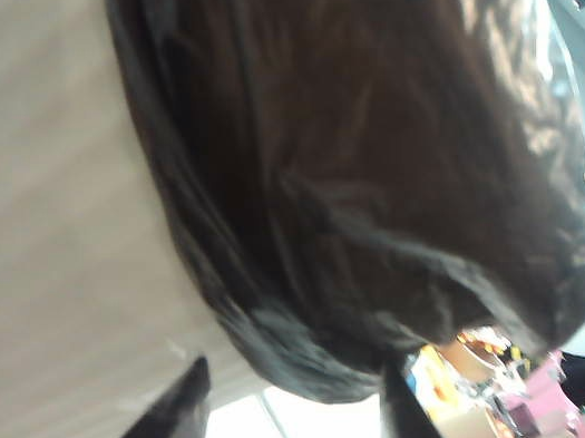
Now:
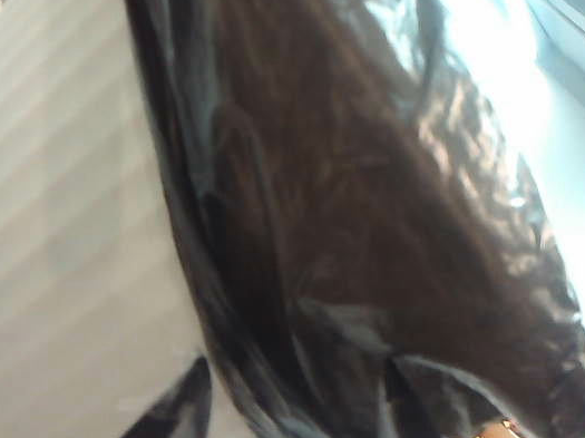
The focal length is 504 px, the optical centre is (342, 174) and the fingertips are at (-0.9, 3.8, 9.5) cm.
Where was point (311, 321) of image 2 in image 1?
[293, 205]
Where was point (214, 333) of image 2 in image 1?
[179, 217]
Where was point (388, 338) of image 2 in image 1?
[383, 222]
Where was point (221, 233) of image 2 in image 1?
[187, 95]
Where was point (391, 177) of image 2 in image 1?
[402, 17]
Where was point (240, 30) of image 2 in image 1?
out of view
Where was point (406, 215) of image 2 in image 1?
[416, 69]
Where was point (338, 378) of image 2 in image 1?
[318, 270]
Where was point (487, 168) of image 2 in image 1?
[518, 18]
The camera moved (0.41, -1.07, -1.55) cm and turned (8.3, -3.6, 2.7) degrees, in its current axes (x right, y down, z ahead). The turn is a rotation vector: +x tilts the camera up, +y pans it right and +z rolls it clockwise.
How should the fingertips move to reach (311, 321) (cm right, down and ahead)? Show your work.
Match in image 1: (293, 205)
Lens distortion: small
Corrected for the turn = (293, 205) rotated by (-8.3, 3.6, -2.7) degrees = (327, 281)
Disparity in y = 281 - 321 = -40 px
Pixels from centre = 281 - 174 = 107 px
Depth = (focal length * move down - pixels from centre * move ahead) / disparity = (504 * (-1.07) - 107 * (-1.55)) / (-40) = (-539.28 - (-165.85)) / (-40) = -373.43 / (-40) = 9.3 cm
Right of the camera = (x - centre x) * depth / focal length = (311 - 342) * 9.3 / 504 = -0.6 cm
Down from the camera = (y - centre y) * depth / focal length = (321 - 174) * 9.3 / 504 = 2.7 cm
Offset = (right, down, depth) - fingertips = (-0.6, 2.7, 9.3) - (-0.9, 3.8, 9.5) = (0.3, -1.1, -0.2) cm
If I closed now, would that point be between the fingertips? maybe
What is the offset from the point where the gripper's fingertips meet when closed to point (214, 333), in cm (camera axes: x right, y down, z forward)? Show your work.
Match in image 1: (179, 217)
Lens distortion: small
Corrected for the turn = (179, 217) rotated by (-8.3, 3.6, -2.7) degrees = (214, 298)
Disparity in y = 298 - 333 = -35 px
Pixels from centre = 298 - 174 = 124 px
Depth = (focal length * move down - pixels from centre * move ahead) / disparity = (504 * (-1.07) - 124 * (-1.55)) / (-35) = (-539.28 - (-192.2)) / (-35) = -347.08 / (-35) = 9.9 cm
Right of the camera = (x - centre x) * depth / focal length = (214 - 342) * 9.9 / 504 = -2.5 cm
Down from the camera = (y - centre y) * depth / focal length = (333 - 174) * 9.9 / 504 = 3.1 cm
Offset = (right, down, depth) - fingertips = (-2.5, 3.1, 9.9) - (-0.9, 3.8, 9.5) = (-1.6, -0.7, 0.4) cm
If I closed now, would that point be between the fingertips? maybe
